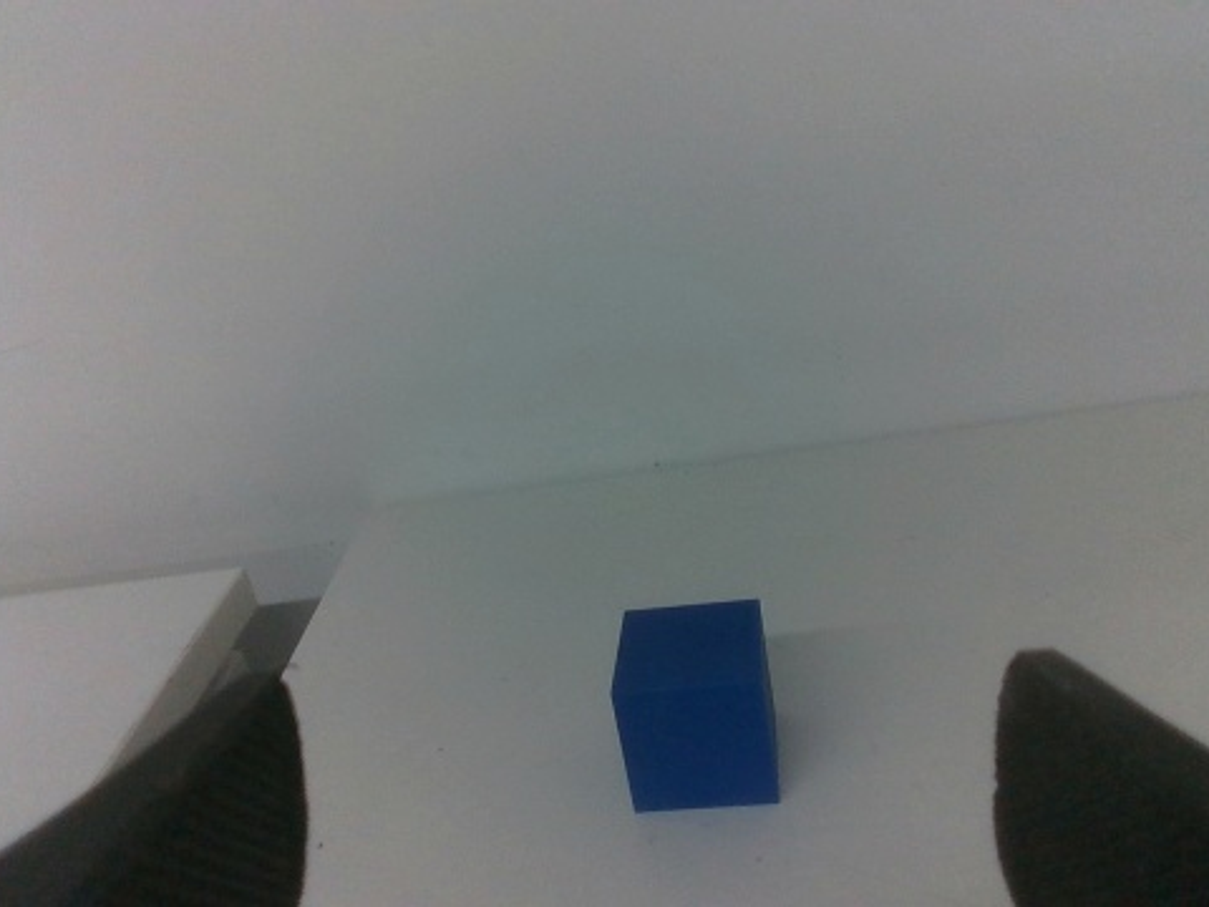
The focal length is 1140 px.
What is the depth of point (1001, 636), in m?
0.452
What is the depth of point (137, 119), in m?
0.577
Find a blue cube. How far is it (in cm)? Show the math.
Pixel: (693, 706)
Edges: (683, 605), (702, 808)
Span in pixels = √((702 - 683)² + (808 - 605)²) = 204 px
Actual span ≈ 7.0 cm
Depth = focal length · actual span / span in pixels = 1140 · 7.0 / 204 = 39.1 cm
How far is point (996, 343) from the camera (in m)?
0.608
